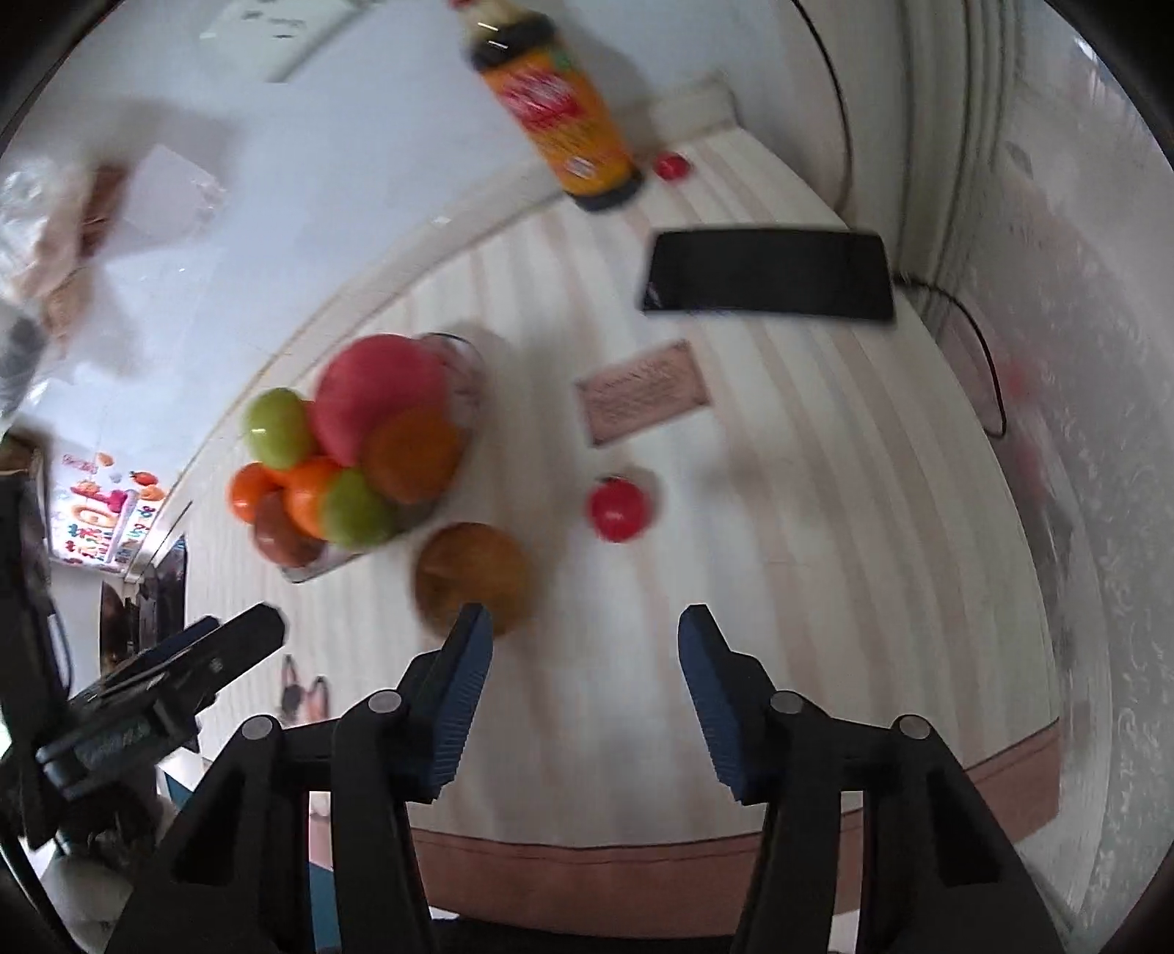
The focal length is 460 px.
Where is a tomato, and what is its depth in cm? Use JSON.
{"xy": [619, 508], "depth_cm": 21.7}
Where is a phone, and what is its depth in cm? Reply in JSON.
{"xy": [768, 274], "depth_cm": 22.8}
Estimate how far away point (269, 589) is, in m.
0.390
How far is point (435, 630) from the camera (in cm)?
21.4
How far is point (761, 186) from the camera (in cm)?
25.0
